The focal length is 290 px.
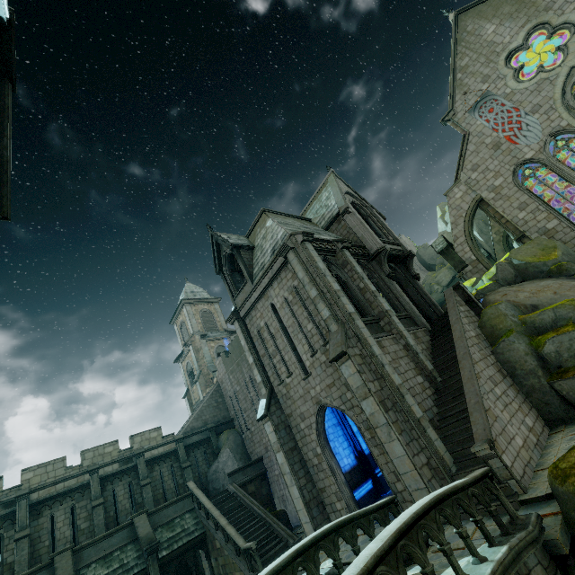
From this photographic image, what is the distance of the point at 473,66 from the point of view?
2264 centimetres

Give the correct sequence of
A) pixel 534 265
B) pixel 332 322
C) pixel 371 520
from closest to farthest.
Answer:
pixel 371 520 → pixel 332 322 → pixel 534 265

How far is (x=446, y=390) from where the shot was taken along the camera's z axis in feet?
41.2

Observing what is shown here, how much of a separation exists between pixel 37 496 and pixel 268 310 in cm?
1776

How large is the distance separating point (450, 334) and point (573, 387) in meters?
5.02

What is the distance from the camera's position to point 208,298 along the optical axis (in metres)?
40.2

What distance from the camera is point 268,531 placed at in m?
16.4

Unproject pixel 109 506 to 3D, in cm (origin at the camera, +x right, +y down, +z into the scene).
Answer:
(-1160, 1423, 1870)

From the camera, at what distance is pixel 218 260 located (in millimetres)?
20750

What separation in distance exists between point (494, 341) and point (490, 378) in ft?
10.5

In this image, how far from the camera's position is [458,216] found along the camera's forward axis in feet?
76.5

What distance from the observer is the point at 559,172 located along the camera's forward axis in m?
19.0

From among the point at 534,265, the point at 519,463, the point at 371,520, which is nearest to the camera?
the point at 371,520

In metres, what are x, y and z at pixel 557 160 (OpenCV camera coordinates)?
(17.94, -8.45, 19.11)

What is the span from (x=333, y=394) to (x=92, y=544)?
15110 mm

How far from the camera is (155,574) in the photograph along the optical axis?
14508mm

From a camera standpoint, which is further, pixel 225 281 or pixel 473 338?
pixel 225 281

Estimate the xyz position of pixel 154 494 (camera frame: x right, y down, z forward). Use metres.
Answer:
(-9.41, 14.61, 20.28)

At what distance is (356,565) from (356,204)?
22.5 meters

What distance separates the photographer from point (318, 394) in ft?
46.3

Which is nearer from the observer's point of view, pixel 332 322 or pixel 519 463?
pixel 519 463

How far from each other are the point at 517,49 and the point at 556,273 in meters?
16.9

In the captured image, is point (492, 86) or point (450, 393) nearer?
point (450, 393)
